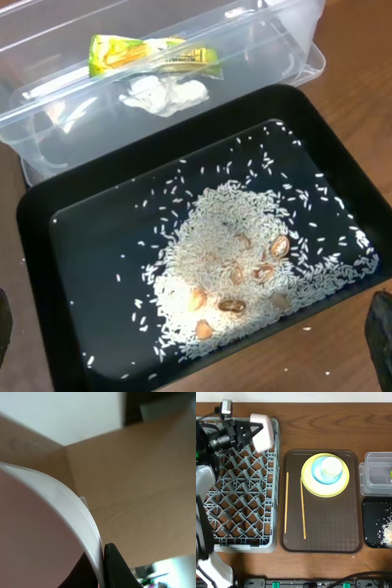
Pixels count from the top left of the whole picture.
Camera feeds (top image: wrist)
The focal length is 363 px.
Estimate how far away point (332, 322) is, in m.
0.27
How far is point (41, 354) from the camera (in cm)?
28.3
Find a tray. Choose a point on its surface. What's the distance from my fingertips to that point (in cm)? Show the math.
Where the fingertips would meet: pixel (182, 322), depth ≈ 9.5 cm
Tray: pixel (76, 247), depth ≈ 31.9 cm
Forward = object depth − fingertip depth = 31.9 − 9.5 = 22.4 cm
Right of the fingertips ≈ -9.5 cm
Down from the fingertips ≈ 1.6 cm
Distance = √(forward² + right² + down²) = √(22.4² + (-9.5)² + 1.6²) = 24.4 cm
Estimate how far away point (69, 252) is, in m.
0.32
